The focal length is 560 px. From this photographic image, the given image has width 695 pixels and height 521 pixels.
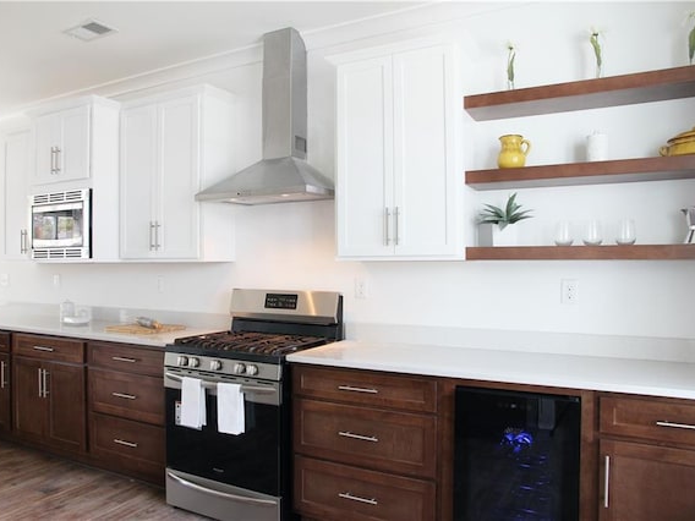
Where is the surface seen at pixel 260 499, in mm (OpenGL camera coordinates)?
(-431, -1178, -2725)

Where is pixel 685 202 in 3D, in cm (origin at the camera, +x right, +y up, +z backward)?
(150, 26, -250)

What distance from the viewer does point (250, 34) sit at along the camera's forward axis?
3.43 meters

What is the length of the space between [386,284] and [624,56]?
64.1 inches

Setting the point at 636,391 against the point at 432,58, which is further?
the point at 432,58

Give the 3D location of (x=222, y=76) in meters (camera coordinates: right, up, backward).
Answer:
(-0.86, 1.27, -3.80)

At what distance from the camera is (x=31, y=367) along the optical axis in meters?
3.79

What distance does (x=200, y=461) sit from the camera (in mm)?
2915

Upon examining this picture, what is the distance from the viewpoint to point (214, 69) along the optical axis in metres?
3.82

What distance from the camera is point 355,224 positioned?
2.91 meters

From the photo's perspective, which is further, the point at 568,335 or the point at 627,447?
the point at 568,335

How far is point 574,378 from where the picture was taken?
214cm

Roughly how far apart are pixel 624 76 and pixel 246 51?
2.31 m

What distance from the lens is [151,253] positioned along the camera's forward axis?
3.72 metres

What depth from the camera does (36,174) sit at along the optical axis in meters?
4.15

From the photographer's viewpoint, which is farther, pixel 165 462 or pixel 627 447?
pixel 165 462

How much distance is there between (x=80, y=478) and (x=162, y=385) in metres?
0.91

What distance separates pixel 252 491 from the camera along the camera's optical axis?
9.04ft

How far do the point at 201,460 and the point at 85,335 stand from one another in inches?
46.9

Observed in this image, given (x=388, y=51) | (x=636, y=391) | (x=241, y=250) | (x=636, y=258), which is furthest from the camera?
(x=241, y=250)

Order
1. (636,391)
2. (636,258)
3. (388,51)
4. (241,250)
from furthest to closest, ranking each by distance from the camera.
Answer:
1. (241,250)
2. (388,51)
3. (636,258)
4. (636,391)

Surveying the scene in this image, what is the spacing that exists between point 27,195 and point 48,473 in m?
2.14

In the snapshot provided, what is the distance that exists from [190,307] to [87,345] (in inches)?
29.2
